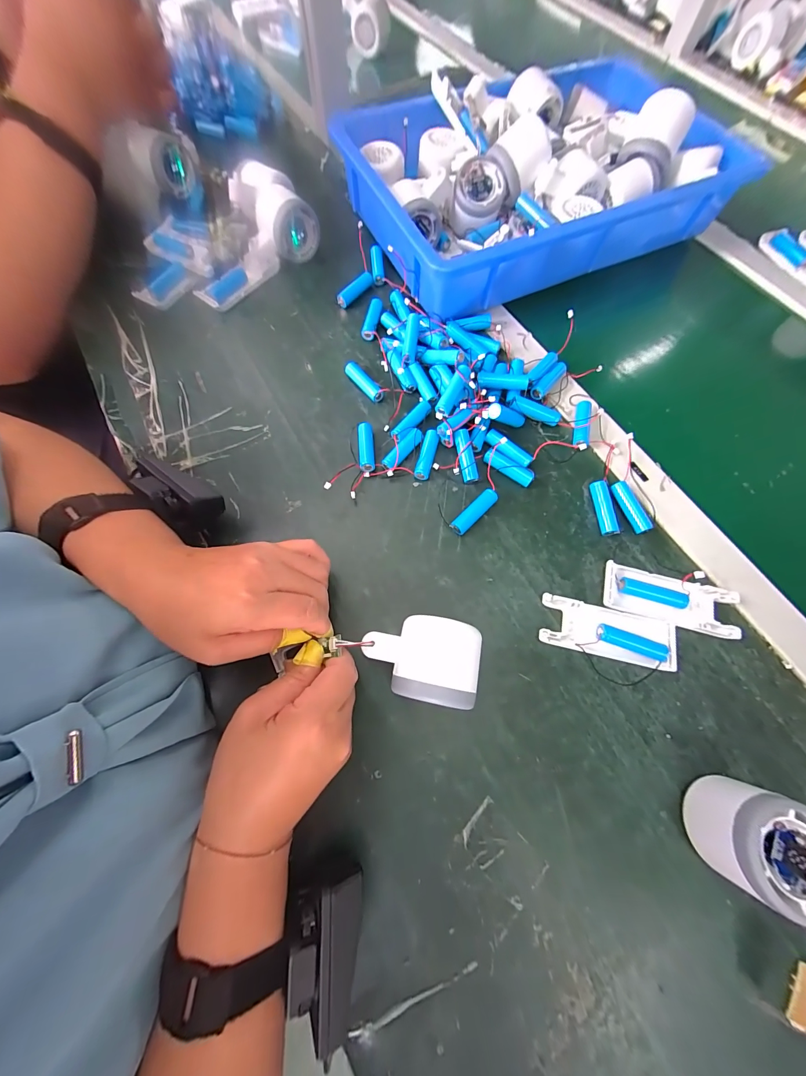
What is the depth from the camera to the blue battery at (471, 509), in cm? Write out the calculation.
Opposite edges: (454, 532), (495, 491)
Physical span across the line of sight ≈ 5.3 cm
Span in pixels = √((495 - 454)² + (532 - 491)²) = 58 px
Focal length ≈ 340 px
Distance from the camera = focal length · physical span / span in pixels = 340 · 5.3 / 58 = 31.1 cm
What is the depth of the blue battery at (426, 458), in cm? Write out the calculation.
Opposite edges: (434, 429), (419, 481)
Physical span across the line of sight ≈ 5.2 cm
Span in pixels = √((434 - 419)² + (481 - 429)²) = 54 px
Distance from the camera = focal length · physical span / span in pixels = 340 · 5.2 / 54 = 32.7 cm
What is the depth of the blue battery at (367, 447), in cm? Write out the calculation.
Opposite edges: (364, 421), (367, 472)
Physical span across the line of sight ≈ 4.9 cm
Span in pixels = √((367 - 364)² + (472 - 421)²) = 51 px
Distance from the camera = focal length · physical span / span in pixels = 340 · 4.9 / 51 = 32.7 cm
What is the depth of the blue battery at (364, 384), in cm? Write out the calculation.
Opposite edges: (345, 364), (382, 400)
Physical span across the line of sight ≈ 5.4 cm
Span in pixels = √((382 - 345)² + (400 - 364)²) = 52 px
Distance from the camera = focal length · physical span / span in pixels = 340 · 5.4 / 52 = 35.3 cm
